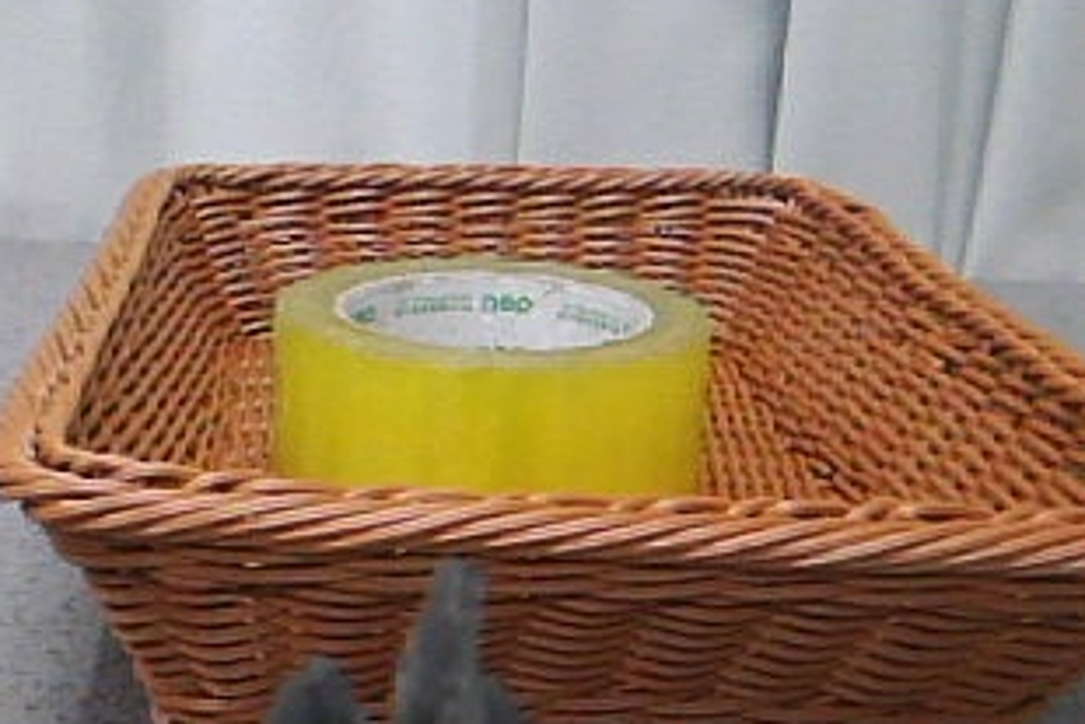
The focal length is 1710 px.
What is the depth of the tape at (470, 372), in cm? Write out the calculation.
Physical size ≈ 10.3 cm
Opposite edges: (276, 368), (703, 380)
Size in the image = √((703 - 276)² + (380 - 368)²) = 427 px
Depth = focal length · physical size / size in the image = 1710 · 10.3 / 427 = 41.2 cm
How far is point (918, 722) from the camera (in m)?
0.336
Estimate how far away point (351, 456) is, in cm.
40.2
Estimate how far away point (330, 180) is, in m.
0.602
